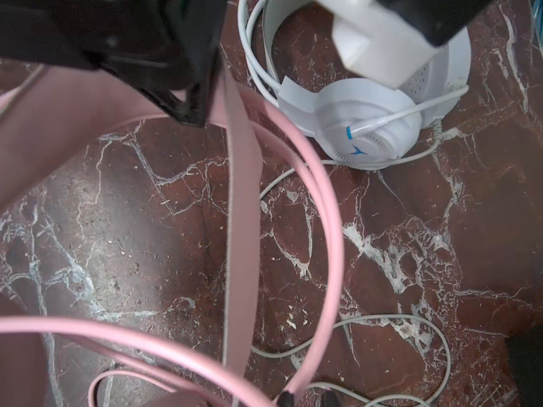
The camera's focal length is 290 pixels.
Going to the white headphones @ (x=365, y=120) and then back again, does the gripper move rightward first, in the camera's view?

yes

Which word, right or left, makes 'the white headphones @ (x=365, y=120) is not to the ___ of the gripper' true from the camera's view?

left

